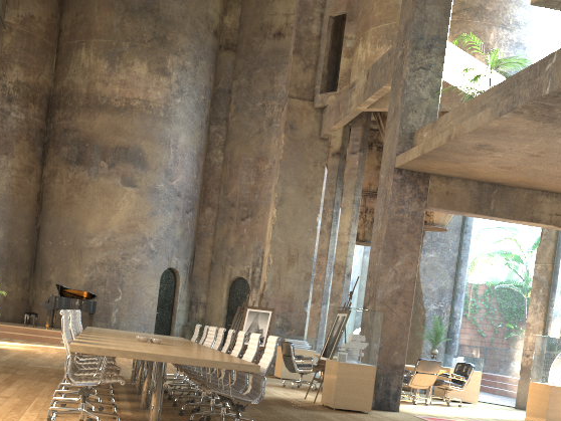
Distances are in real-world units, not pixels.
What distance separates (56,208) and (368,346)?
30175mm

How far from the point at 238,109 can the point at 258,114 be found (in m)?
0.92

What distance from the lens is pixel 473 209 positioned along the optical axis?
1456 cm

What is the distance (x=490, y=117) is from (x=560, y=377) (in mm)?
24462

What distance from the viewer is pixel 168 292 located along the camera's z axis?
90.8 ft

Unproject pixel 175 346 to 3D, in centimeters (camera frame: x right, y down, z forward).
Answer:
(-119, 152, 986)

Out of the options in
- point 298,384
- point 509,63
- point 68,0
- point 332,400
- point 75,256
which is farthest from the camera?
point 68,0

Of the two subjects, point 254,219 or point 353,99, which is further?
point 254,219

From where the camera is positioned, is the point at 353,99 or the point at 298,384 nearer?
the point at 298,384

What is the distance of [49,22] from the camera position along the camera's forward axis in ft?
92.8

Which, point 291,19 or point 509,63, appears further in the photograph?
point 291,19

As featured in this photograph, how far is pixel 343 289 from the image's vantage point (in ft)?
66.4

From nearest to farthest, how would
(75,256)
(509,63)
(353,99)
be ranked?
(509,63) < (353,99) < (75,256)

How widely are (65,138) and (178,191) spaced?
3716mm

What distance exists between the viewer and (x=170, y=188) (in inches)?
1084

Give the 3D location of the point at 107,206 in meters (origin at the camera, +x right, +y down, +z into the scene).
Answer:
(-5.17, -0.11, 26.72)

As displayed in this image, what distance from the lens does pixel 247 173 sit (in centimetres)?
2843

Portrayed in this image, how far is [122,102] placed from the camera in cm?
2714

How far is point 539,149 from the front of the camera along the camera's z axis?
39.5 ft

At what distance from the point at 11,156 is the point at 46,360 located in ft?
39.5

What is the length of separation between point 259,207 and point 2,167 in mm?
7792

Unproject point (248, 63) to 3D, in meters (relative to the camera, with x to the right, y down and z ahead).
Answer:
(-1.01, -4.53, 29.21)

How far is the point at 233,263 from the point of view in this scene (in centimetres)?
2811
